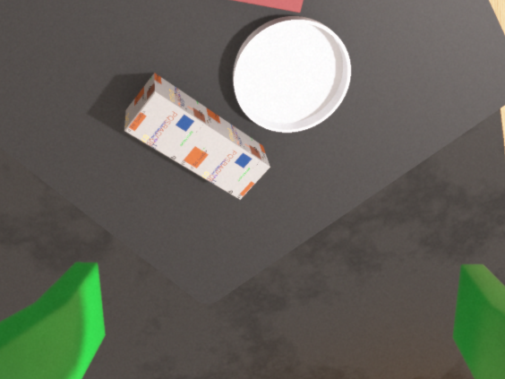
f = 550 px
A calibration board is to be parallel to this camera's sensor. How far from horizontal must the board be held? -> 35 deg
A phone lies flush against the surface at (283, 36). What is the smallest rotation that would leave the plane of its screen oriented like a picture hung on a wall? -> 90 deg
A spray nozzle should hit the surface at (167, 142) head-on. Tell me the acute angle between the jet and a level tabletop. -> 90 deg
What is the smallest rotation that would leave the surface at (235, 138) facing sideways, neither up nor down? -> 1 deg
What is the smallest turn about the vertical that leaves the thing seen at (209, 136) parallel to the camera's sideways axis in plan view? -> 40 deg
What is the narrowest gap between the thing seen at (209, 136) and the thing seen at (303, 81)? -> 0.017 metres
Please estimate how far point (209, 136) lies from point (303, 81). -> 0.091 metres
